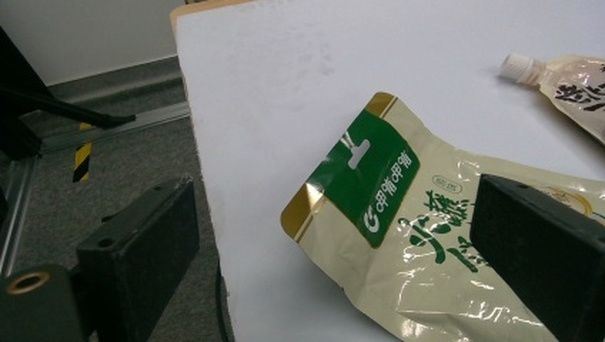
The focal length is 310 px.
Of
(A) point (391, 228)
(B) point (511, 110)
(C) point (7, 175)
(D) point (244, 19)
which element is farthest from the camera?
(C) point (7, 175)

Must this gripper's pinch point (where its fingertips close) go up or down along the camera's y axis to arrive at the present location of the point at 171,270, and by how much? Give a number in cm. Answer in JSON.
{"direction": "down", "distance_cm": 1.7}

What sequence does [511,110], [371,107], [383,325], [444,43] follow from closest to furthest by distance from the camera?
[383,325] < [371,107] < [511,110] < [444,43]

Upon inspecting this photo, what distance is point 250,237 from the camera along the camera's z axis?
0.571 ft

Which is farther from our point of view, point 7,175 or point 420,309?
point 7,175

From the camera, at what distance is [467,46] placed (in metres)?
0.289

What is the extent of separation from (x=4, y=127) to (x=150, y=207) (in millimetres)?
1332

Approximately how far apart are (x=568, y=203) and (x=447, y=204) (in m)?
0.066

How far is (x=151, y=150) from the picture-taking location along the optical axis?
111.9 centimetres

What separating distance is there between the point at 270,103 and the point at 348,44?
0.366ft

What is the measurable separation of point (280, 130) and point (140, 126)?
1165 mm

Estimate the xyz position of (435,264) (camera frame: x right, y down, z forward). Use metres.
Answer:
(0.068, 0.048, 0.157)

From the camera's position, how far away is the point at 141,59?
1.324m

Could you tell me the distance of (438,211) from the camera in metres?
0.176

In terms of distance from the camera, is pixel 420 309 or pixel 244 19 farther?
pixel 244 19

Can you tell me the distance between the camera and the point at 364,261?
0.148 metres

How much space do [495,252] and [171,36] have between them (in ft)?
4.887

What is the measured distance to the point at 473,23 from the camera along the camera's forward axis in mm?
317

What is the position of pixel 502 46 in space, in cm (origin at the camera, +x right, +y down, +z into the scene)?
(18.6, -11.6, 28.6)

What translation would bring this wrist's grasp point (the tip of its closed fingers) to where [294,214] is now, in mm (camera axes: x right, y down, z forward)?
(-13, 12, 25)

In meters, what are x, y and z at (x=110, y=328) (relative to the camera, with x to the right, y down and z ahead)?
(-0.038, 0.031, 0.060)

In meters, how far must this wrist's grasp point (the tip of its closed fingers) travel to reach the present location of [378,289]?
0.066

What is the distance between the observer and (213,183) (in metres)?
0.201

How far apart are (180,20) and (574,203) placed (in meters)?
0.398

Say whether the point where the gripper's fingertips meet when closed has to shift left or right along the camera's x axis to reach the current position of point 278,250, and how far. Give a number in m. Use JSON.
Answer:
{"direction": "left", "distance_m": 0.023}

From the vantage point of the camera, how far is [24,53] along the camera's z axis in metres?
1.140

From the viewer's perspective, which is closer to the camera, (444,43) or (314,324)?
(314,324)
